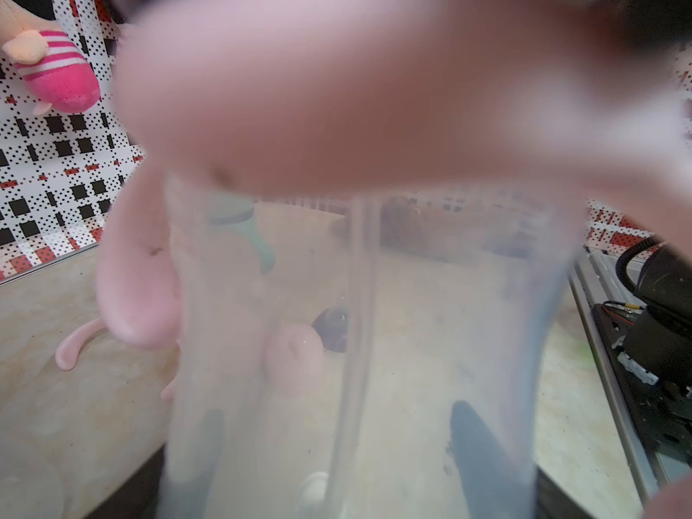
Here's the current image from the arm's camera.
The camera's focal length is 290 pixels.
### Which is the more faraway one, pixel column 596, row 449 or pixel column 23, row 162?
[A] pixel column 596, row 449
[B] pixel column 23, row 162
B

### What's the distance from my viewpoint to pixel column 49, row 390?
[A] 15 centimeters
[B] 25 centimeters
B

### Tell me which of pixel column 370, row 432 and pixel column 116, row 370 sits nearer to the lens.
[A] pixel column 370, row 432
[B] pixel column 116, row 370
A

